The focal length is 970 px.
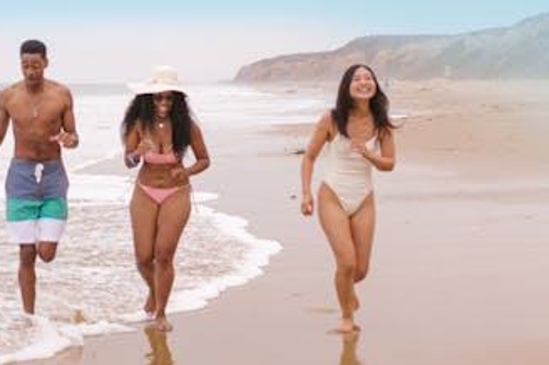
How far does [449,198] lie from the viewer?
41.8 feet

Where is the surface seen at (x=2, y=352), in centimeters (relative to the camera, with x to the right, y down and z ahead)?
(-165, 104, 580)

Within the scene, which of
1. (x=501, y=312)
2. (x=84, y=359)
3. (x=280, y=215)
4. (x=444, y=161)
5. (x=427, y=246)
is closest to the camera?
(x=84, y=359)

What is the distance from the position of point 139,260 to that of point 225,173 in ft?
31.6

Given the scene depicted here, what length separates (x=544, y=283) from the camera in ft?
25.1

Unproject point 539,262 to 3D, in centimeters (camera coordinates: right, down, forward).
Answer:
(218, 65, 847)

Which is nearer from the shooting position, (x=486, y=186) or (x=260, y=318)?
(x=260, y=318)

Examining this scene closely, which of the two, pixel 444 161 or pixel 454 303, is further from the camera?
pixel 444 161

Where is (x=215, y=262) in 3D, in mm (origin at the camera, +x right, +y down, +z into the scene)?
(-536, 710, 8714)

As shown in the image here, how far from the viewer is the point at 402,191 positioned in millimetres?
13465

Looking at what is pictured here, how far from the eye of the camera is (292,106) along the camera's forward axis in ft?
161

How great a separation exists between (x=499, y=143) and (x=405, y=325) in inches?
592

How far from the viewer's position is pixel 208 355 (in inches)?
227

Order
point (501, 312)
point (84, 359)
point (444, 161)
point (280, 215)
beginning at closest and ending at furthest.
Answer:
point (84, 359)
point (501, 312)
point (280, 215)
point (444, 161)

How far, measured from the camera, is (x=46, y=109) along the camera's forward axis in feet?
22.2

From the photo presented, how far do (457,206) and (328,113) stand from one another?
18.1ft

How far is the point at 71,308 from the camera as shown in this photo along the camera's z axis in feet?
22.8

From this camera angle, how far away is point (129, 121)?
6.92 meters

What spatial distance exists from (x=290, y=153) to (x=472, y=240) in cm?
1075

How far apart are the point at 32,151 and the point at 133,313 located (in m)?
1.36

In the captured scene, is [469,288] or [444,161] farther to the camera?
[444,161]

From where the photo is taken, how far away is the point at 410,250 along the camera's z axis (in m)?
9.14

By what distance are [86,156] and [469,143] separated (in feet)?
27.1
